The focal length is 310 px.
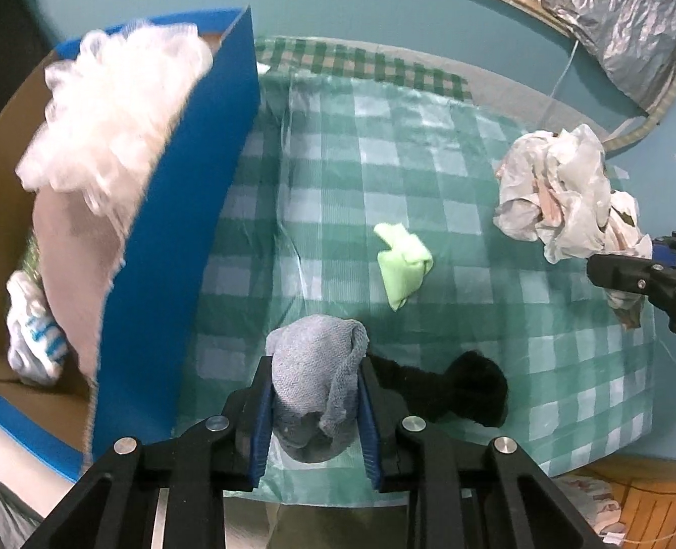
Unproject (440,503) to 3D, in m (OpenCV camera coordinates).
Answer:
(0.023, 0.048, 0.050)

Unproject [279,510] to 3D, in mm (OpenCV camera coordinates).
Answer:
(-39, 172, 175)

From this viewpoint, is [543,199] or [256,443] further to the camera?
[543,199]

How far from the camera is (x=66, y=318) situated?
15.7 cm

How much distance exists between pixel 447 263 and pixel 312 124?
17.0 cm

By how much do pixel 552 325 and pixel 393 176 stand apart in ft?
0.65

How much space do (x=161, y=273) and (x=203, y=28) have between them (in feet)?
0.64

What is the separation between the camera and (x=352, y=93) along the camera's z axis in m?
0.28

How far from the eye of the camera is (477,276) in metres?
0.24

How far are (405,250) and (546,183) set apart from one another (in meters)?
0.11

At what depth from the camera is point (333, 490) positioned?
0.18m

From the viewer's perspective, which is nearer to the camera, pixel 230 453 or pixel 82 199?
pixel 230 453

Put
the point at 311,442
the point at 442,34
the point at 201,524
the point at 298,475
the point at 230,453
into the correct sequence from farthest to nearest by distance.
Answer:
the point at 442,34
the point at 298,475
the point at 311,442
the point at 230,453
the point at 201,524

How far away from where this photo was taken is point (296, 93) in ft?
0.89

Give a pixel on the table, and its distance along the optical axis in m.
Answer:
(491, 298), 0.233 m

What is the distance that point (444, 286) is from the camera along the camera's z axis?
231 millimetres

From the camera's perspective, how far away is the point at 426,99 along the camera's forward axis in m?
0.29

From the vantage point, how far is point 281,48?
27.92 inches
